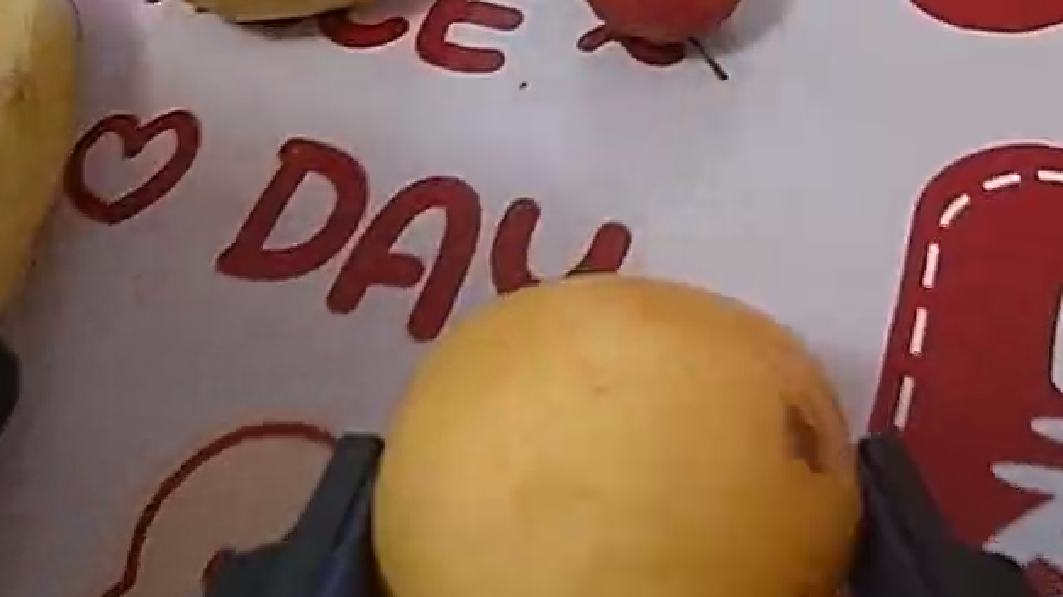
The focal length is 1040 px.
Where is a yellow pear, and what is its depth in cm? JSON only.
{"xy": [617, 516], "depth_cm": 8.6}
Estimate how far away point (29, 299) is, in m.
0.172
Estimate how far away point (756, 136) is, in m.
0.189
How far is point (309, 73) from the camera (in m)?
0.202
